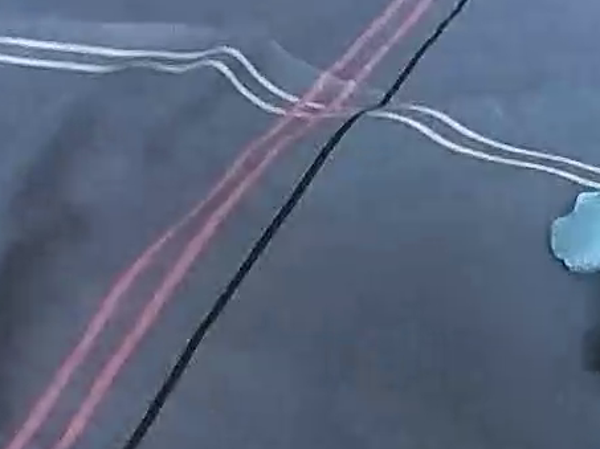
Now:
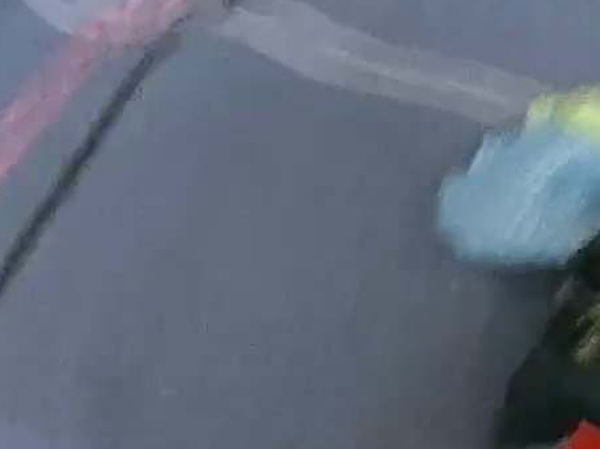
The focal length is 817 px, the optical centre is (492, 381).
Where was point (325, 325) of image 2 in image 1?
[479, 305]
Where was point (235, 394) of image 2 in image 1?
[420, 341]
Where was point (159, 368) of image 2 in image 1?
[367, 324]
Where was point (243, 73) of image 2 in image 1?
[405, 150]
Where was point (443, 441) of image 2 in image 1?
[561, 376]
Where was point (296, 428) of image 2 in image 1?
[463, 363]
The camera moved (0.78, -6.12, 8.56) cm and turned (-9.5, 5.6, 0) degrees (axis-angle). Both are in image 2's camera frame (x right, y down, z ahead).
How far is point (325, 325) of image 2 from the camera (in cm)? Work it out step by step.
Match in image 1: (479, 305)
Lens distortion: small
Without the rotation = (479, 305) rotated by (9.5, -5.6, 0) degrees = (397, 164)
Shift in y = 164 - 325 = -161 px
Pixels from centre = 164 - 381 = -217 px
Depth = (focal length · move down - pixels from centre · move ahead) / shift = (817 · (-6.12) - (-217) · 8.56) / (-161) = (-5000.04 - (-1857.52)) / (-161) = -3142.52 / (-161) = 19.5 cm
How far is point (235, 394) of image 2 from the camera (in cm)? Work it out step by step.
Match in image 1: (420, 341)
Lens distortion: too large to triangulate
Estimated depth ≈ 18.0 cm
